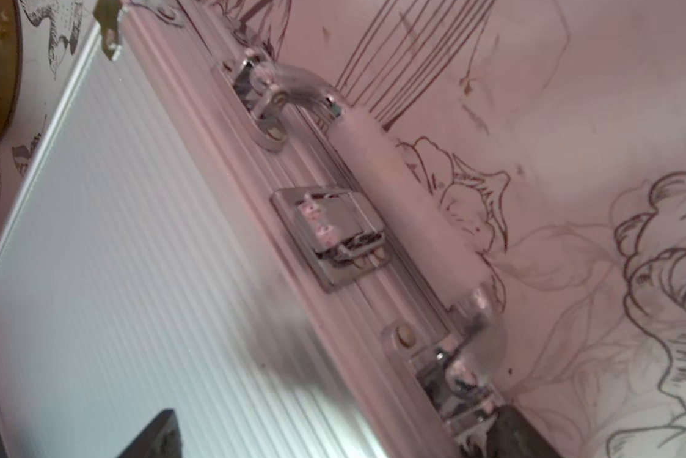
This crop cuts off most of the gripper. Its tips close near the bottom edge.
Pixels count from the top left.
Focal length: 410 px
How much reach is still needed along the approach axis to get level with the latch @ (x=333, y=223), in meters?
0.038

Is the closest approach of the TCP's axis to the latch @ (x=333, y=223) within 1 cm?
No.

